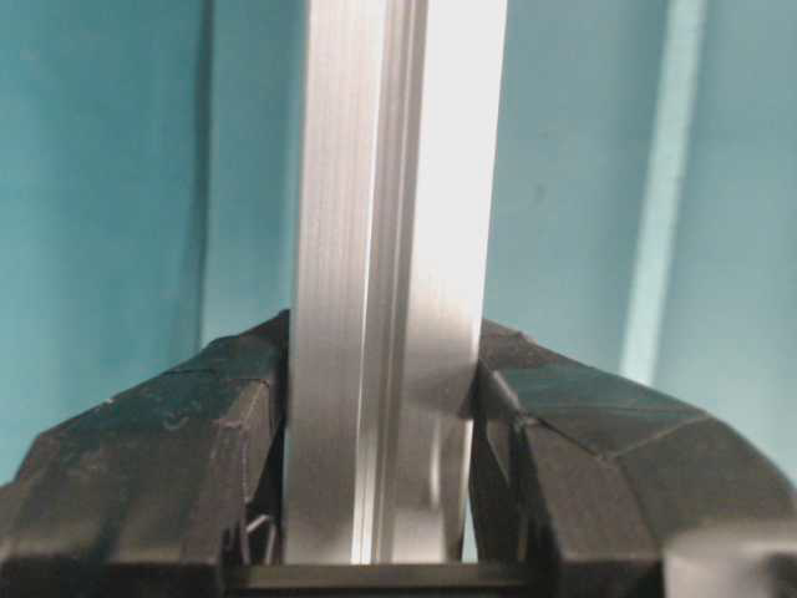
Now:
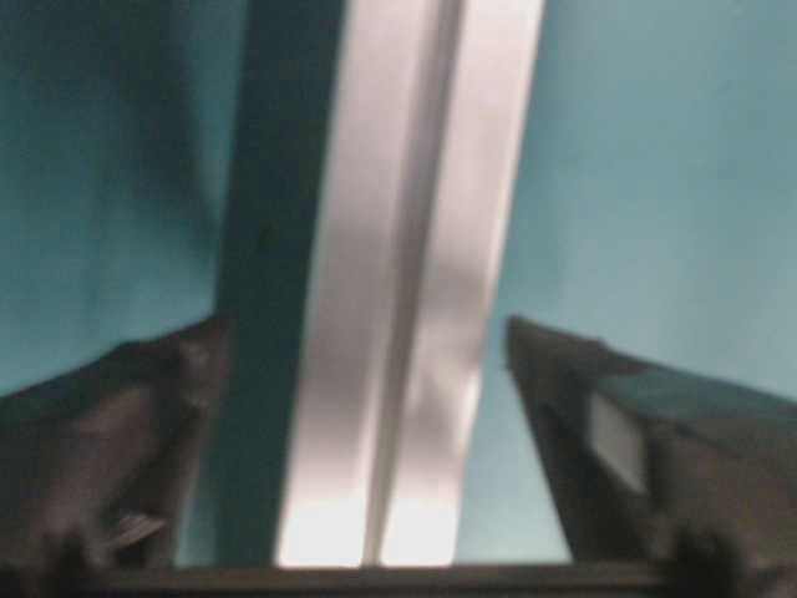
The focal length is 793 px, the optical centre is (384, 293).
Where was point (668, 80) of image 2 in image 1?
[789, 84]
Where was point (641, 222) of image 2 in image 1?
[776, 165]
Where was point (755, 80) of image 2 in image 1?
out of view
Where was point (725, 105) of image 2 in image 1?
out of view
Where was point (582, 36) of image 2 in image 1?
[738, 63]
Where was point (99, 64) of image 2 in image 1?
hidden
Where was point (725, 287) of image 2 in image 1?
out of view
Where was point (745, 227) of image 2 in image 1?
out of view
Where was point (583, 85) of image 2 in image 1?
[740, 90]
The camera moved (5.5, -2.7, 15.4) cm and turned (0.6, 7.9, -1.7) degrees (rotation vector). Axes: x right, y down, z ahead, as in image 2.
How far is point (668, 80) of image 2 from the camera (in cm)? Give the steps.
Match in image 1: (789, 84)
Lens distortion: small
With the camera's turn undone = (789, 84) rotated by (-0.6, -7.9, 1.7) degrees = (664, 114)
Shift in y = 114 − 80 = 34 px
Pixels from centre = 114 − 293 = -179 px
Depth = (focal length × move down − pixels from centre × move ahead) ÷ shift = (793 × (-2.7) − (-179) × 15.4) ÷ 34 = (-2141.1 − (-2756.6)) ÷ 34 = 615.5 ÷ 34 = 18.1 cm
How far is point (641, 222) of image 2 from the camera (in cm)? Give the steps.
Match in image 1: (776, 165)
Lens distortion: small
With the camera's turn undone = (776, 165) rotated by (-0.6, -7.9, 1.7) degrees = (651, 190)
Shift in y = 190 − 222 = -32 px
Pixels from centre = 190 − 293 = -103 px
Depth = (focal length × move down − pixels from centre × move ahead) ÷ shift = (793 × (-2.7) − (-103) × 15.4) ÷ (-32) = (-2141.1 − (-1586.2)) ÷ (-32) = -554.9 ÷ (-32) = 17.3 cm
